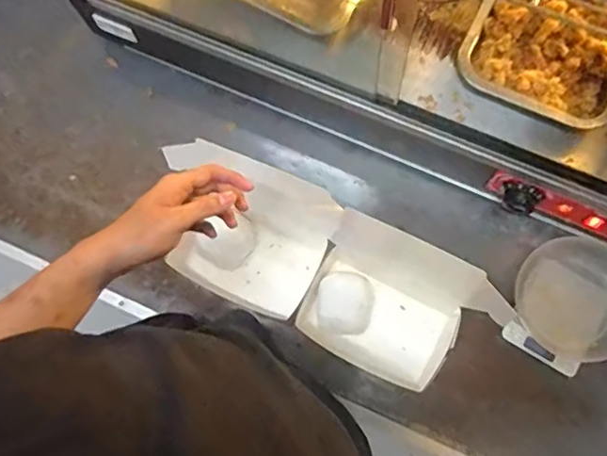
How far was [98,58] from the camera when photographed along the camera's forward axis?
873mm

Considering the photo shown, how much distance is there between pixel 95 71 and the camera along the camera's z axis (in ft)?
2.842

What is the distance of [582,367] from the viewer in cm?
69.6

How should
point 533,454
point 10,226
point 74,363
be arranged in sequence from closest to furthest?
1. point 74,363
2. point 533,454
3. point 10,226

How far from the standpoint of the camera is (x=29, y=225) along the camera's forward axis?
0.806 m

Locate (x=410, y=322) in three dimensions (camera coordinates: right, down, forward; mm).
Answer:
(146, 129, 739)

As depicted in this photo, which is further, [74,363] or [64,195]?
[64,195]

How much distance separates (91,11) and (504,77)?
1.858ft

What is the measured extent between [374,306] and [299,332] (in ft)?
0.350

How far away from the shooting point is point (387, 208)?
31.26 inches

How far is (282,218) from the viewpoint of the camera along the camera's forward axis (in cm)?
75.8

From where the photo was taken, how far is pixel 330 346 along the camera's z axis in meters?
0.731

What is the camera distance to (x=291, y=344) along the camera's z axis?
0.739 meters

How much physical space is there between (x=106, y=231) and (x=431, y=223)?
44.6 cm

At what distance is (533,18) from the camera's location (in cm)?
63.8

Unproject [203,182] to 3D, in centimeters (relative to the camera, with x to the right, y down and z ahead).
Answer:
(-9.5, -4.4, 53.3)

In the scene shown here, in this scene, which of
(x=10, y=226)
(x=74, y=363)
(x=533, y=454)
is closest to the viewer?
(x=74, y=363)

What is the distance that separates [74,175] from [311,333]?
41.4cm

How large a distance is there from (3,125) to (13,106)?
0.109 feet

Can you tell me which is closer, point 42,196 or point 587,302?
point 587,302

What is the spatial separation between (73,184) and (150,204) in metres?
0.359

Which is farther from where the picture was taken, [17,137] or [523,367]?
[17,137]

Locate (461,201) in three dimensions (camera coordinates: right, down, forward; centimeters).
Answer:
(22.9, -3.9, 78.2)
